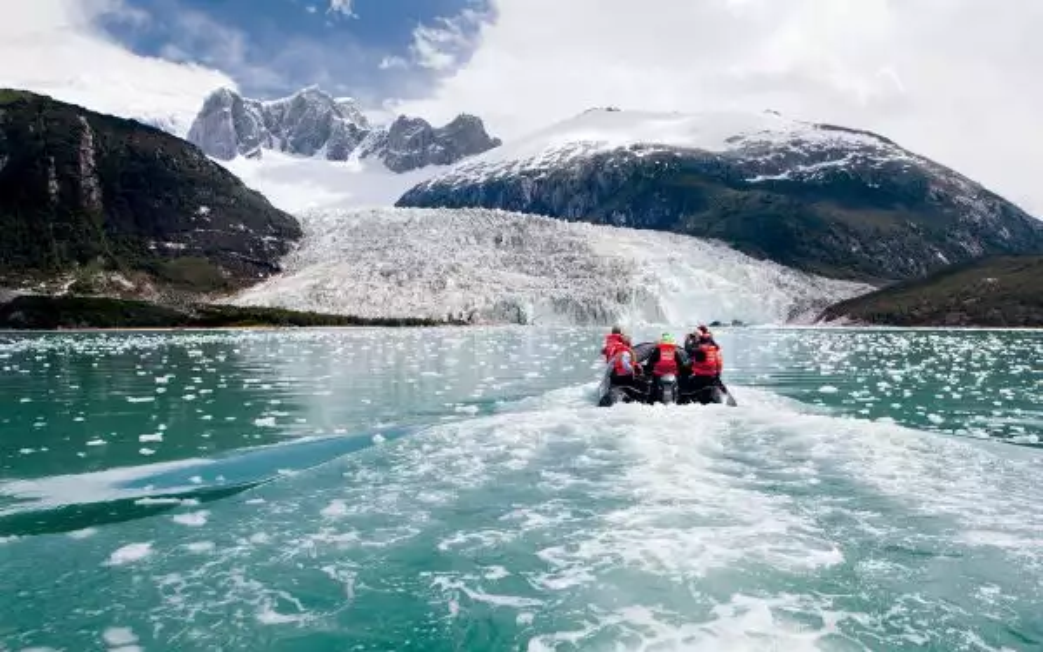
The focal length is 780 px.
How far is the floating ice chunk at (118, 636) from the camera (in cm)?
769.9
